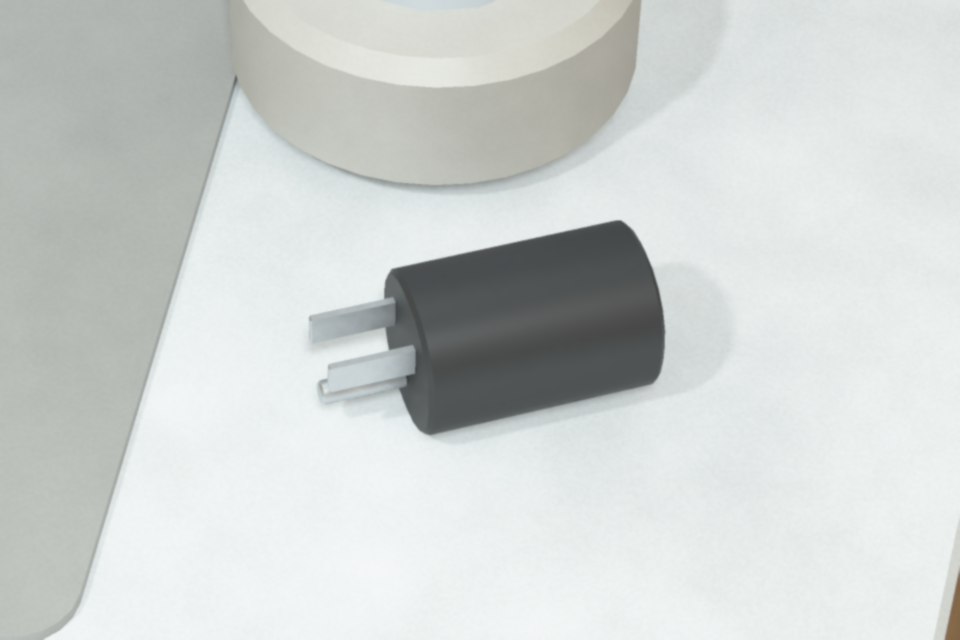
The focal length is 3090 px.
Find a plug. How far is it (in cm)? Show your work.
Pixel: (506, 329)
Endpoints: (327, 369), (660, 297)
Apparent size = √((660 − 327)² + (369 − 297)²) = 341 px
Physical size ≈ 6.4 cm
Distance = focal length × physical size / apparent size = 3090 × 6.4 / 341 = 58.0 cm
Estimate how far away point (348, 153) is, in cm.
62.5
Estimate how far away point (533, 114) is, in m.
0.62
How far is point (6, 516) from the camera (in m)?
0.57
